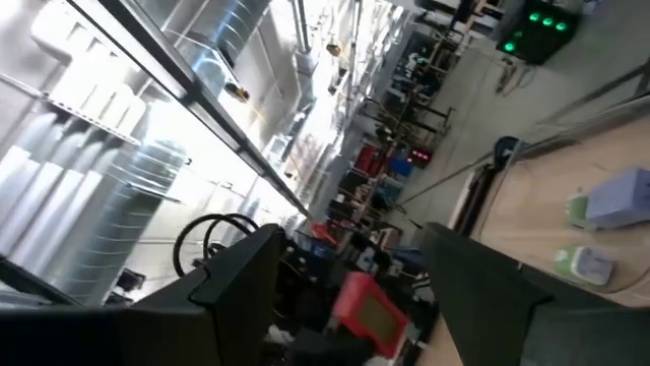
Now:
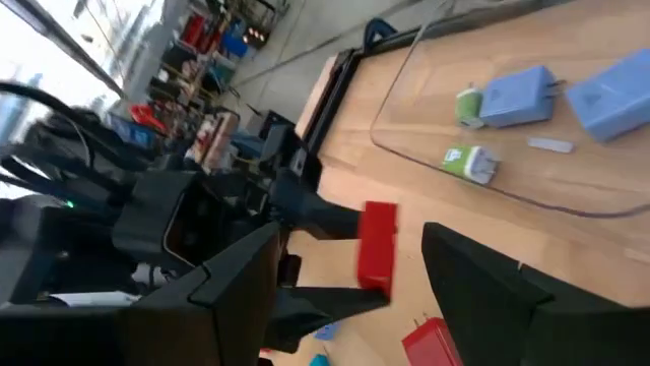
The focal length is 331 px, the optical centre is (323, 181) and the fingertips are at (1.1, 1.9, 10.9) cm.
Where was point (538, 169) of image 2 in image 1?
out of view
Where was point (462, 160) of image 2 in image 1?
[568, 260]
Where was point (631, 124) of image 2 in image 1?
out of view
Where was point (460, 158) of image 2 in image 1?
[567, 258]
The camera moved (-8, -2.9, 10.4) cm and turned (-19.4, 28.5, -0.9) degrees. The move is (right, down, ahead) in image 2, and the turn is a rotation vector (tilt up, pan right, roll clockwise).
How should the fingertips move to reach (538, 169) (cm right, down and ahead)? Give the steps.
Match in image 1: out of view, so can't triangulate
Estimated depth ~ 29.8 cm
Right of the camera ~ 19.6 cm
Down from the camera ~ -1.1 cm
Offset = (right, down, depth) - fingertips = (19.6, -1.1, 29.8) - (1.1, 1.9, 10.9) = (18.5, -3.0, 18.9) cm
Between the fingers? no
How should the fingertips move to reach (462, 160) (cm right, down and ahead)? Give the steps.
Match in image 1: (568, 260)
Lens distortion: small
Without the rotation = (568, 260) rotated by (19.4, -28.5, 0.9) degrees = (366, 142)
Disparity in x = 366 - 462 = -96 px
Pixels from centre = 366 - 323 = 43 px
Depth = (focal length * move right - pixels from centre * move ahead) / disparity = (331 * (-8) - 43 * 10.4) / (-96) = (-2648 - 447.2) / (-96) = -3095.2 / (-96) = 32.2 cm
Right of the camera = (x - centre x) * depth / focal length = (462 - 323) * 32.2 / 331 = 13.5 cm
Down from the camera = (y - centre y) * depth / focal length = (160 - 181) * 32.2 / 331 = -2.0 cm
Offset = (right, down, depth) - fingertips = (13.5, -2.0, 32.2) - (1.1, 1.9, 10.9) = (12.4, -3.9, 21.3) cm
Between the fingers? no
